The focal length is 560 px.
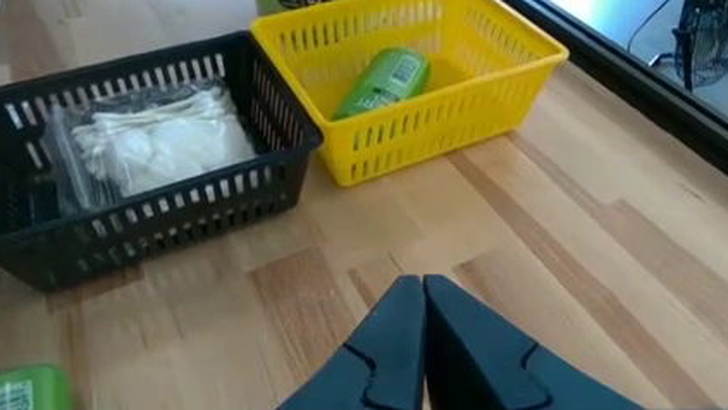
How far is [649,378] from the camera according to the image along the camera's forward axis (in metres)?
0.237

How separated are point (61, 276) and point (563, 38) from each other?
358mm

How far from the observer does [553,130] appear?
1.149 ft

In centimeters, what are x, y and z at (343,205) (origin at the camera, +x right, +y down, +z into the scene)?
(-1.1, 0.0, 30.4)

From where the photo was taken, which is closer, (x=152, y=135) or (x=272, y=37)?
(x=152, y=135)

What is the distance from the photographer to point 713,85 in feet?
6.255

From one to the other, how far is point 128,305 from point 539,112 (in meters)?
0.268

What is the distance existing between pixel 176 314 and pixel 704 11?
1767 mm

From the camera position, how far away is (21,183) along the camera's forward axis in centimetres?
30.1

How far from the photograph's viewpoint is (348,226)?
0.967 ft

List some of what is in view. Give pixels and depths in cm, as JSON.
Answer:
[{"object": "yellow tray", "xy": [503, 52], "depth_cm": 35.1}]

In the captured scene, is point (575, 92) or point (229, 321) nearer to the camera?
point (229, 321)

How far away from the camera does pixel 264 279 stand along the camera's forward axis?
271 millimetres

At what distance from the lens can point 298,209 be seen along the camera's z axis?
303 mm

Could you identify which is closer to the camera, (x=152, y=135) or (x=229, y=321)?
(x=229, y=321)

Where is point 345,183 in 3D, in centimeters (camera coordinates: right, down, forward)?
(-1.0, -1.2, 30.7)

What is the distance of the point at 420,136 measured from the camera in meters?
0.305
